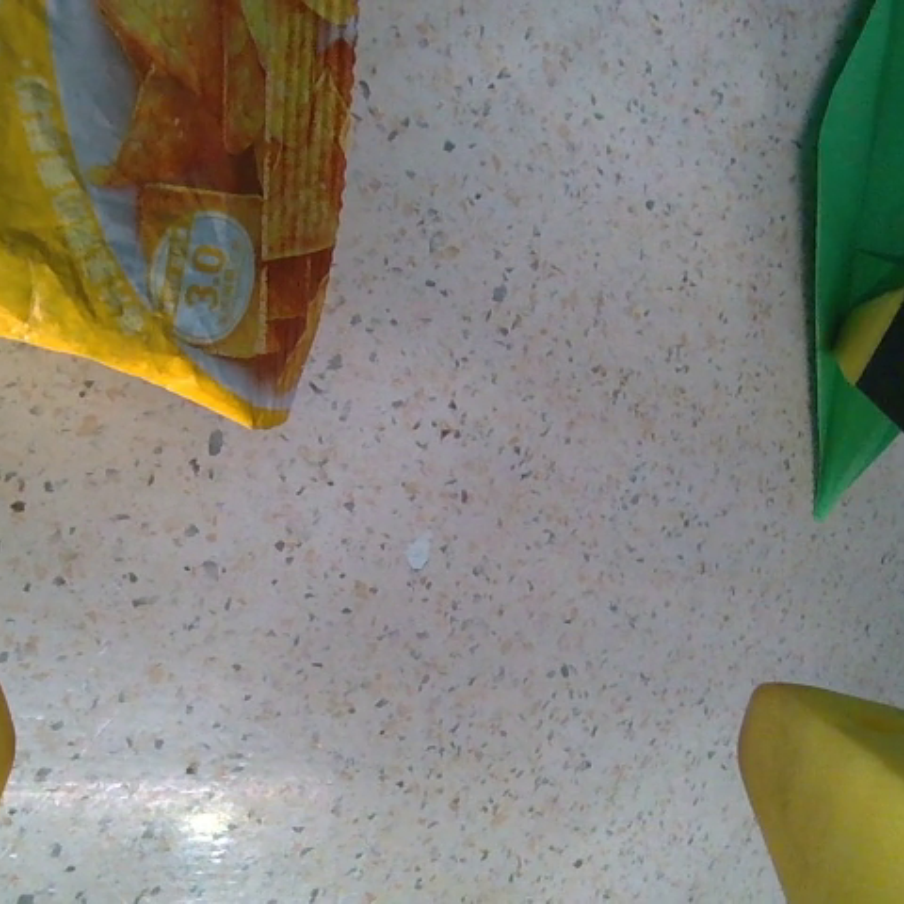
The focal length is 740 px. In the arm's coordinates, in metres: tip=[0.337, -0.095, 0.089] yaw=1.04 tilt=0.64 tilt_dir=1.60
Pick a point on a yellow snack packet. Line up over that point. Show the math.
Yellow snack packet: pixel (104, 179)
Going straight down, the gripper lands at: (179, 562)
Offset right in the picture ≈ -0.024 m
Offset up in the picture ≈ 0.070 m
Picture right, in the arm's axes = (cos(yaw), sin(yaw)) = (cos(1.04), sin(1.04)) = (0.506, 0.862)
Picture up, in the arm's axes = (-sin(yaw), cos(yaw)) = (-0.862, 0.506)
Move = offset right × picture right + offset up × picture up = -0.024 × (0.506, 0.862) + 0.070 × (-0.862, 0.506) = (-0.072, 0.015) m
Goal = tip + move = (0.337, -0.095) + (-0.072, 0.015) = (0.265, -0.080) m
Distance to move = √((-0.072)² + 0.015²) = 0.074 m
Lined up already (within 0.02 m)? 0.074 ≥ 0.02, so no
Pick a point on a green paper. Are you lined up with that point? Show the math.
Green paper: pixel (891, 142)
Going straight down, the gripper lands at: (179, 562)
Offset right in the picture ≈ 0.252 m
Offset up in the picture ≈ 0.118 m
Picture right, in the arm's axes = (cos(yaw), sin(yaw)) = (cos(1.04), sin(1.04)) = (0.506, 0.862)
Picture up, in the arm's axes = (-sin(yaw), cos(yaw)) = (-0.862, 0.506)
Move = offset right × picture right + offset up × picture up = 0.252 × (0.506, 0.862) + 0.118 × (-0.862, 0.506) = (0.026, 0.277) m
Goal = tip + move = (0.337, -0.095) + (0.026, 0.277) = (0.363, 0.182) m
Distance to move = √(0.026² + 0.277²) = 0.278 m
Lined up (within 0.02 m)? 0.278 ≥ 0.02, so no
